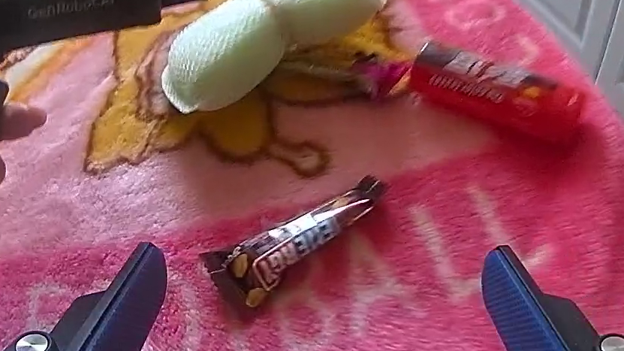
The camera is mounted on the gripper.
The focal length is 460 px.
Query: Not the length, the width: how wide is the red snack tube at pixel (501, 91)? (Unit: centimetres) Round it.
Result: roughly 3 cm
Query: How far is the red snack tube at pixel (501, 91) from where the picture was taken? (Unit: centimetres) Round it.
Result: roughly 21 cm
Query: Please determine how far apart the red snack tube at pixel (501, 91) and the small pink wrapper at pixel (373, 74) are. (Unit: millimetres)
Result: roughly 67 mm
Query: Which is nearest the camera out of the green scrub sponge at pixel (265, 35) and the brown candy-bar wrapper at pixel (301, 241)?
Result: the brown candy-bar wrapper
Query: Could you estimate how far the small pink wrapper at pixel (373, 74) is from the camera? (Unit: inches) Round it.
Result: roughly 9 in
